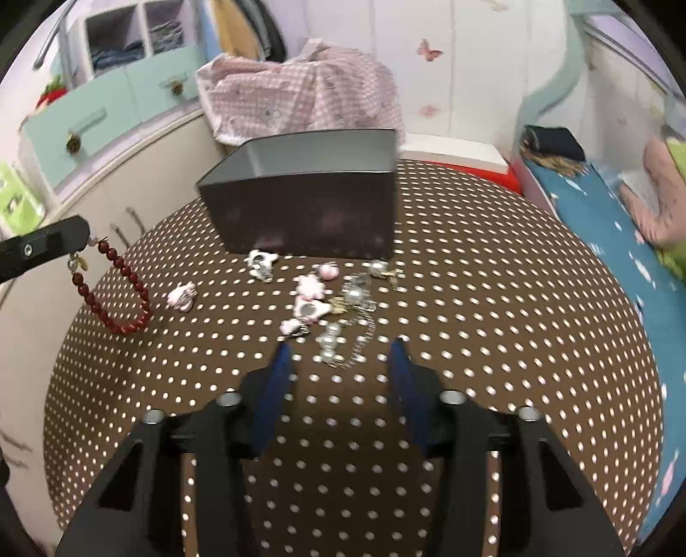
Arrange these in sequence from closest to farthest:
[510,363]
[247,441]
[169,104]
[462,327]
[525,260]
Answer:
[247,441], [510,363], [462,327], [525,260], [169,104]

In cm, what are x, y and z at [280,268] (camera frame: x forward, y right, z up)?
(19.4, -4.3, 1.2)

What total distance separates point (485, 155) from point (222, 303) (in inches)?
52.80

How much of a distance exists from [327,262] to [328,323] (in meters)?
0.044

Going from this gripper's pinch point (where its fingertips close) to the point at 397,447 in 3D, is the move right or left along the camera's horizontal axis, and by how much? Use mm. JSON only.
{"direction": "right", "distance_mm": 27}

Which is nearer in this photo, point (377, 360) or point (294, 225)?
point (377, 360)

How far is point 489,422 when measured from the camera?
6.1 cm

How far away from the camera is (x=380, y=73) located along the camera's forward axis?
87.4 cm

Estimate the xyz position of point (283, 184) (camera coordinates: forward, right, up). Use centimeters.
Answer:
(15.4, -3.4, 6.2)

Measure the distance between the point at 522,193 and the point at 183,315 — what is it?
140.1cm

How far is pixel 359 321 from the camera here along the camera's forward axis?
0.157 m

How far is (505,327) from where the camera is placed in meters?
0.139

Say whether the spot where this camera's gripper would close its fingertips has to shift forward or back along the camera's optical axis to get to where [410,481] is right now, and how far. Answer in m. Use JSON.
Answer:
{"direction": "back", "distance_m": 0.035}

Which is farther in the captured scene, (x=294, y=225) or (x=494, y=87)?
(x=494, y=87)

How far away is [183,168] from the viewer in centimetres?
71.3

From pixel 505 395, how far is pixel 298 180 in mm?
171

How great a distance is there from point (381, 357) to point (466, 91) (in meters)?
1.484

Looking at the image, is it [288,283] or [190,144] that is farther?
[190,144]

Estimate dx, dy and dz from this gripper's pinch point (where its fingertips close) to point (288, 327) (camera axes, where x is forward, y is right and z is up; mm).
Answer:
(20, -29, 12)

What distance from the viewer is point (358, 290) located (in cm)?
16.3

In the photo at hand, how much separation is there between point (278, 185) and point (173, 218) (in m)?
0.211

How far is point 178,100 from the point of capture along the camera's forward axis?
66.0 centimetres

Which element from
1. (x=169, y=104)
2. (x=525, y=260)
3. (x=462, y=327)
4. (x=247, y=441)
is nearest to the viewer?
(x=247, y=441)

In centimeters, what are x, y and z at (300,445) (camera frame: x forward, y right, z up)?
(11.2, -1.8, -7.9)

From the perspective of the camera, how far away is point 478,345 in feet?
0.443

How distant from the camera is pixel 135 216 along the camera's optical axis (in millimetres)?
576

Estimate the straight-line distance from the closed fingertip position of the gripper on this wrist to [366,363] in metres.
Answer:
0.018
